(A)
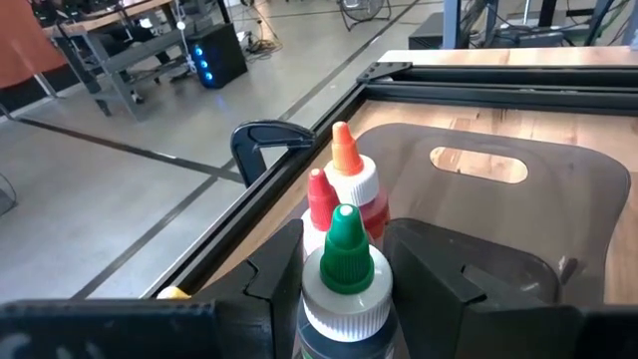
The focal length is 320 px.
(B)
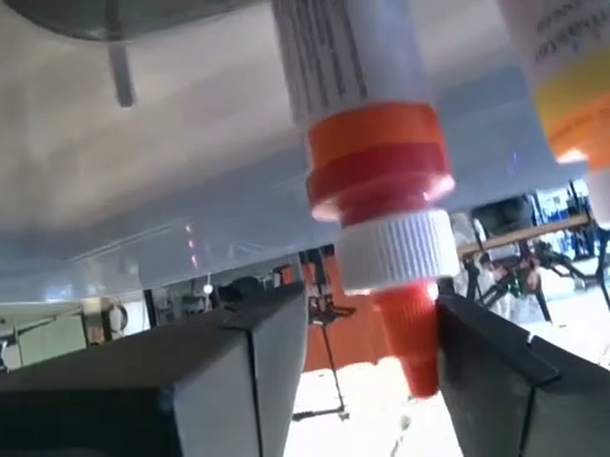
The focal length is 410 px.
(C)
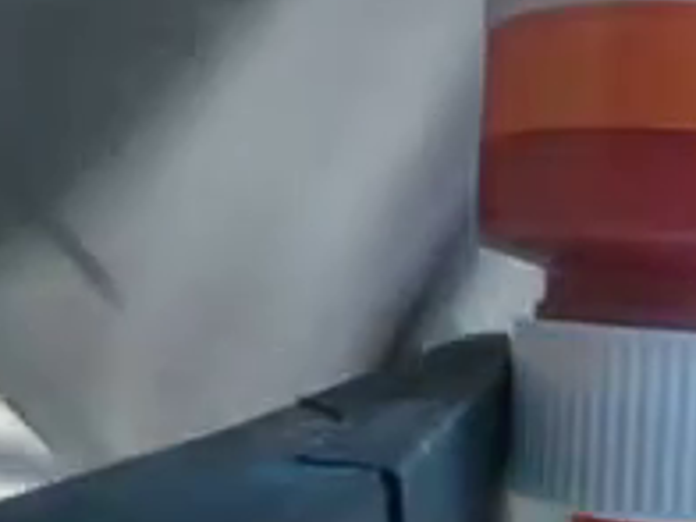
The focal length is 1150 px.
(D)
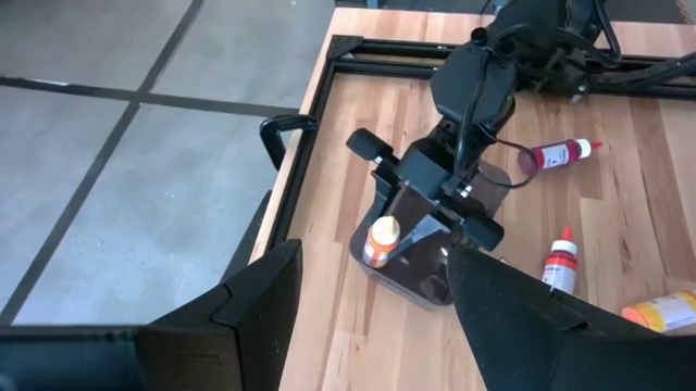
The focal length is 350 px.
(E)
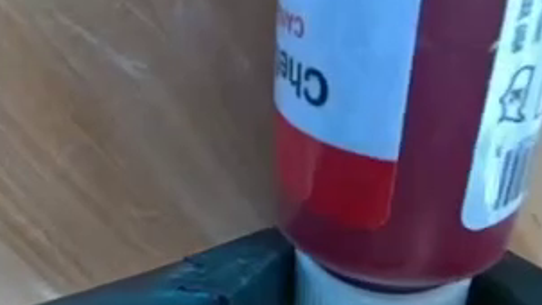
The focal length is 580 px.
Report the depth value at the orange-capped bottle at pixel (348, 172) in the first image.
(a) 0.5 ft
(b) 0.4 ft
a
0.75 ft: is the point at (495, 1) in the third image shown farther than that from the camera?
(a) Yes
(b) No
b
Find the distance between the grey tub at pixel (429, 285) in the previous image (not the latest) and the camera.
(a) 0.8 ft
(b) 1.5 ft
b
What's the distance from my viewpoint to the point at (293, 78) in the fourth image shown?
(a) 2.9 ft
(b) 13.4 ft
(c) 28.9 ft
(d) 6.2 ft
d
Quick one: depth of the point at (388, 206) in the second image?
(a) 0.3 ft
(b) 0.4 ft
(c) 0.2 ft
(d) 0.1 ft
a
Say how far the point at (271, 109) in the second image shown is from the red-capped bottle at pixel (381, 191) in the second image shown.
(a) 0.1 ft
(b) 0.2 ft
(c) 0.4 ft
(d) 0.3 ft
c
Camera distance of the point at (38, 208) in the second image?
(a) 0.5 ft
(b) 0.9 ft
b
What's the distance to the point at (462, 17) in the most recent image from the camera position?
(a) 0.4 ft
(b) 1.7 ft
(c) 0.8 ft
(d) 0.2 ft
d
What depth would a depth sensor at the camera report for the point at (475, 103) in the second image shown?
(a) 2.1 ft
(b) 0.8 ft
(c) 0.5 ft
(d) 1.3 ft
b
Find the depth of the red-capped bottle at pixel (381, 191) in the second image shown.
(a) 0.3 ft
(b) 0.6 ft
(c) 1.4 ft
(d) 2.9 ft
a
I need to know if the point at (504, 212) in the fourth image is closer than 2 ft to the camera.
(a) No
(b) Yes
b
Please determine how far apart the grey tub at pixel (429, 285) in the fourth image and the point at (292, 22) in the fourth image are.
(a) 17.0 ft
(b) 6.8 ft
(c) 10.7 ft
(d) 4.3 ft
b
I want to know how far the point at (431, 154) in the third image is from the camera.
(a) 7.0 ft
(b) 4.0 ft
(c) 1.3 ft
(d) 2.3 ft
c
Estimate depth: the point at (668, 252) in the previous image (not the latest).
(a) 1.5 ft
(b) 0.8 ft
a
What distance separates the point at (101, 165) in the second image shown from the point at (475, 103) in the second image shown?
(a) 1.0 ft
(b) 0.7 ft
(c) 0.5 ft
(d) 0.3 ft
b
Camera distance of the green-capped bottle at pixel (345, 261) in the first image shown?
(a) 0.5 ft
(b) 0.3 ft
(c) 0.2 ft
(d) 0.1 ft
b
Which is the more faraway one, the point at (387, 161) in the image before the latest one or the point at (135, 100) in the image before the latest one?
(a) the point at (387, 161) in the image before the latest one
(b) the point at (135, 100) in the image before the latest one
b
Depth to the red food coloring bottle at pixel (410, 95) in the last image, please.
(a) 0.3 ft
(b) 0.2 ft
b
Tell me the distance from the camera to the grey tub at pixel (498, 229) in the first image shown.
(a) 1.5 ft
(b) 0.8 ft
b
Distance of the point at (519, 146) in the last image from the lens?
0.2 ft
